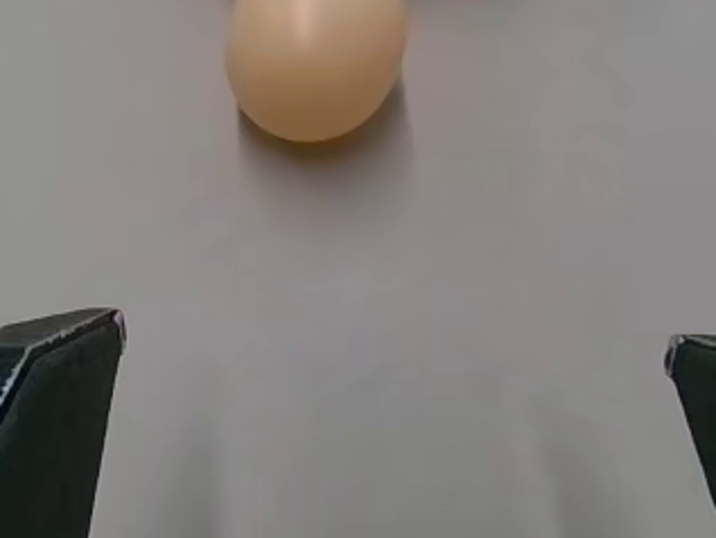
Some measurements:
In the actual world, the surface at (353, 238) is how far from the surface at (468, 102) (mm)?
51 mm
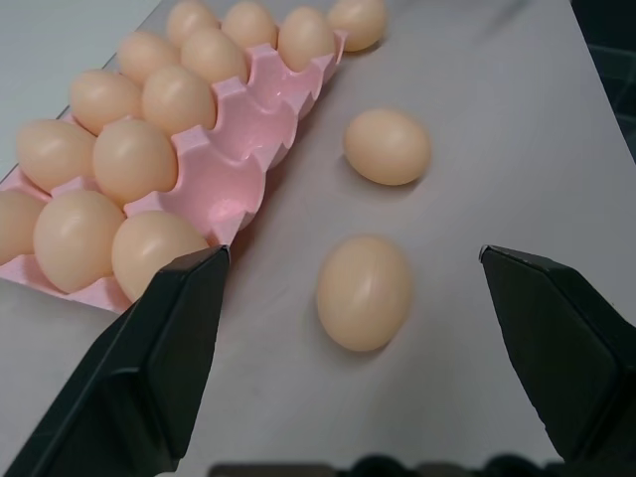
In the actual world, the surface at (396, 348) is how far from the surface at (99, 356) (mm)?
124 mm
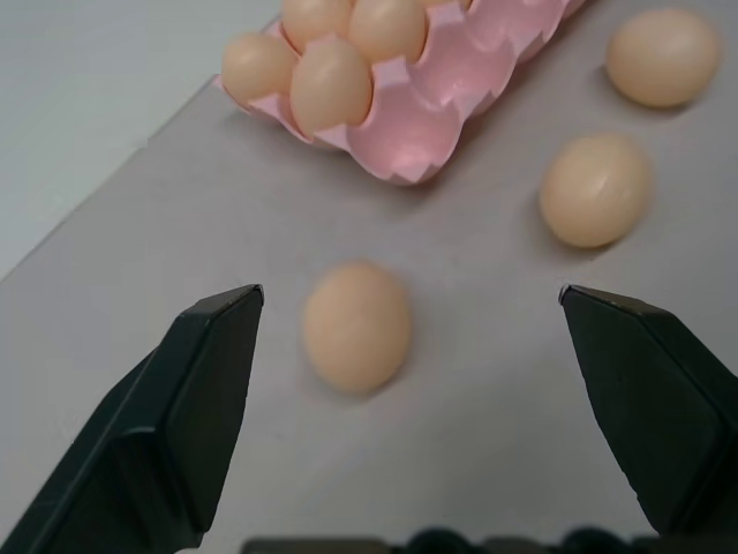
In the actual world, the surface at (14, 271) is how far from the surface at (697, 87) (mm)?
351 mm
